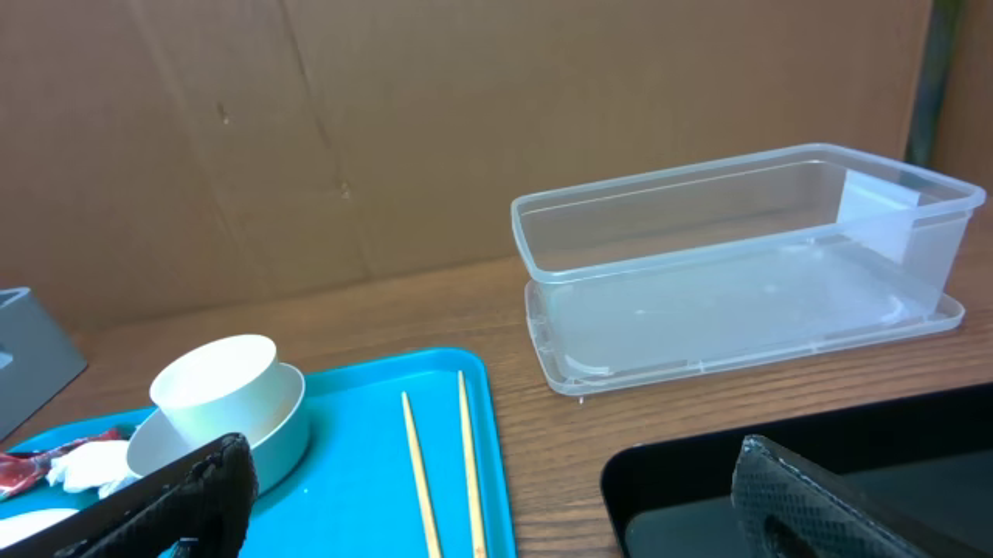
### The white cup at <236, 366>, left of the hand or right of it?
Going by the photo, left.

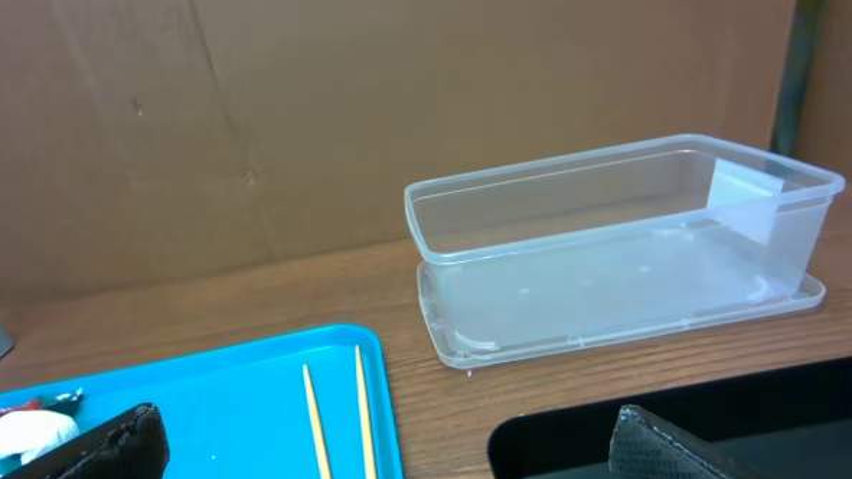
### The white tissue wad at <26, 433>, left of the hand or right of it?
Going by the photo, left.

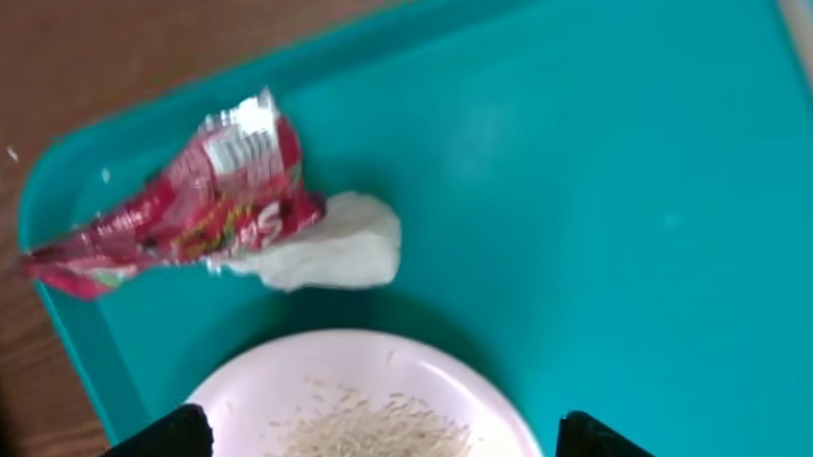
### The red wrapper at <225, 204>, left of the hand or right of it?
Going by the photo, left.

